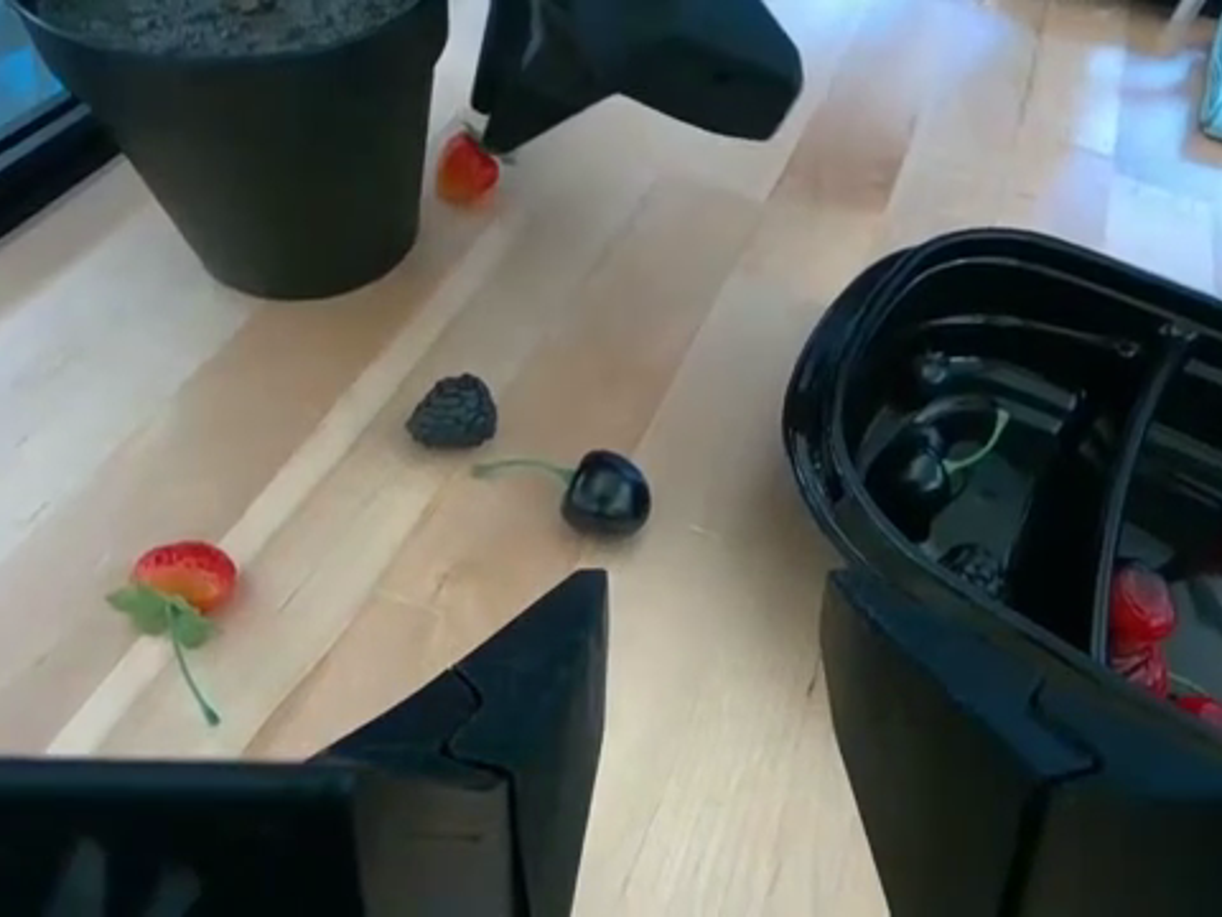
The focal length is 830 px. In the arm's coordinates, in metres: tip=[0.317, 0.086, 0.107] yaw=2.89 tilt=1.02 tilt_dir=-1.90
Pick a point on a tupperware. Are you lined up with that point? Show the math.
Tupperware: at (902, 383)
Spot straight below the gripper: (614, 836)
Gap right in the picture ≈ 0.094 m
Gap up in the picture ≈ 0.142 m
Picture right, in the arm's axes = (cos(yaw), sin(yaw)) = (cos(2.89), sin(2.89)) = (-0.969, 0.249)
Picture up, in the arm's axes = (-sin(yaw), cos(yaw)) = (-0.249, -0.969)
Move = gap right × picture right + gap up × picture up = 0.094 × (-0.969, 0.249) + 0.142 × (-0.249, -0.969) = (-0.126, -0.114) m
Goal = tip + move = (0.317, 0.086) + (-0.126, -0.114) = (0.191, -0.028) m
Distance to move = √((-0.126)² + (-0.114)²) = 0.170 m
Lined up (within 0.02 m)? 0.170 ≥ 0.02, so no
